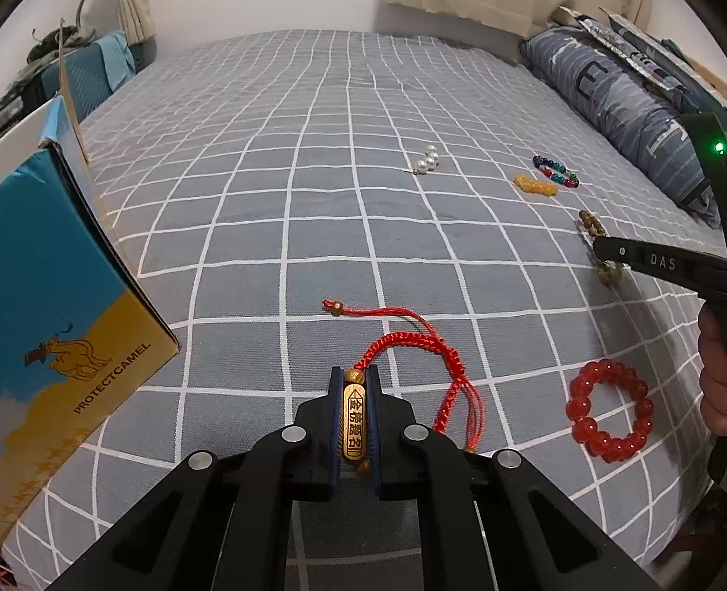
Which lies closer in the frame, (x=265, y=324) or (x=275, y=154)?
(x=265, y=324)

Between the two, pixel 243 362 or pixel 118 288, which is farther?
pixel 243 362

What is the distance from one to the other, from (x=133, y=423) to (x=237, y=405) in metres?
0.06

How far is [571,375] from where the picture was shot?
0.14 metres

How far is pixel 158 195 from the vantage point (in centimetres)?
19.6

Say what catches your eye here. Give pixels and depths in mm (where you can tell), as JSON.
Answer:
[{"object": "red cord bracelet", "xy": [404, 347]}, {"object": "grey checked bedspread", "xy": [306, 220], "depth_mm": 184}, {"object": "open blue-and-yellow carton", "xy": [52, 328]}]

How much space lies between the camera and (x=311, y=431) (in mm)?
75

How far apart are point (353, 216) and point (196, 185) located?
13.5 cm

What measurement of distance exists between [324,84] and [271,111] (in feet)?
0.62

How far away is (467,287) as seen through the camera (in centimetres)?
16.6

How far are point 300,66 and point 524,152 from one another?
544 mm

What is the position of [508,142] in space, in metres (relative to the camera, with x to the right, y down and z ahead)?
(0.199, -0.210, 0.337)

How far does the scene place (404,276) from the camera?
0.17 meters

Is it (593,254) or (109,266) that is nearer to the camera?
(109,266)

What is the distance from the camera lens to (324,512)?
9.2 centimetres

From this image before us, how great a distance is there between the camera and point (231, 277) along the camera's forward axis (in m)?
0.15

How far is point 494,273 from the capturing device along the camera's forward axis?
6.85 inches

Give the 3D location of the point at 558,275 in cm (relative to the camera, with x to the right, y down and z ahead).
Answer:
(13.8, -1.5, 18.0)
